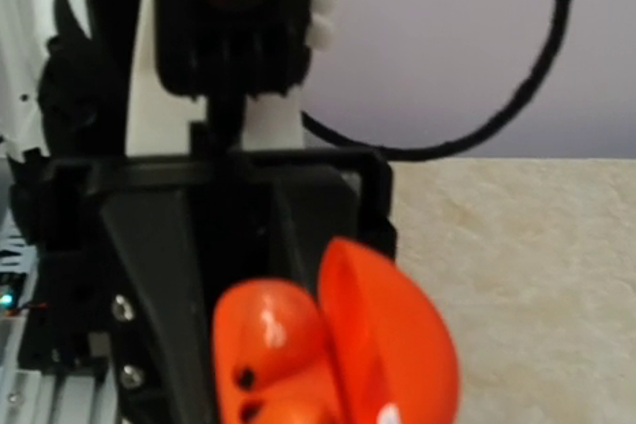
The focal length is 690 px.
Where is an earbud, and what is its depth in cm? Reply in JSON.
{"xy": [282, 340], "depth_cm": 11.5}
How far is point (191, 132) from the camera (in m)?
0.192
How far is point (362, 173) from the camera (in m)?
0.204
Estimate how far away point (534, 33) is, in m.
0.741
